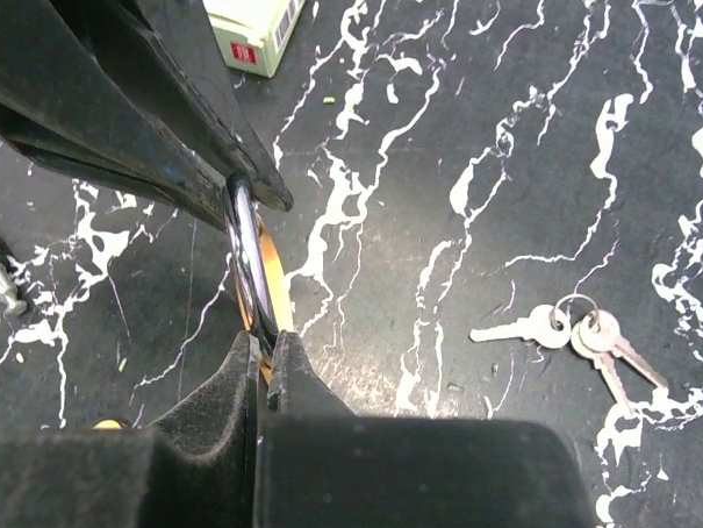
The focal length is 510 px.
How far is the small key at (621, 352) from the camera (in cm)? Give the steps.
Actual size ≈ 4.1 cm
Opposite edges: (585, 316), (656, 387)
Size in the image = sqrt((656 - 585)^2 + (387 - 316)^2) = 100 px
Distance = focal length * actual size / size in the image = 510 * 4.1 / 100 = 20.9 cm
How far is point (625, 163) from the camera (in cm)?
24.7
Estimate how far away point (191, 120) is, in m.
0.133
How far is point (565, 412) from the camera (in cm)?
21.4
